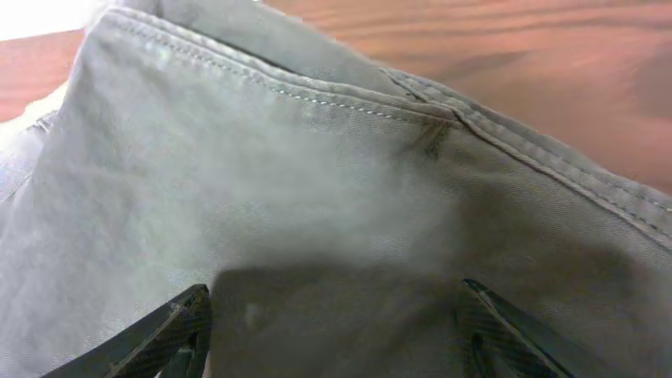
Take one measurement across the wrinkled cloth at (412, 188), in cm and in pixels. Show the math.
True size ≈ 22.7 cm
Edges: (22, 188), (650, 188)
Size in the image = 650 − 22 = 628 px
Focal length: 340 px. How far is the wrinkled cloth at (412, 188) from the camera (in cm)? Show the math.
Distance = focal length × true size / size in the image = 340 × 22.7 / 628 = 12.3 cm
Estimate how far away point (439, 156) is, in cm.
11.4
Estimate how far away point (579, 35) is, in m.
0.135
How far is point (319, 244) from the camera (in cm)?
11.1
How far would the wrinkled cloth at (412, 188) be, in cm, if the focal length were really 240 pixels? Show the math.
Distance = focal length × true size / size in the image = 240 × 22.7 / 628 = 8.7 cm
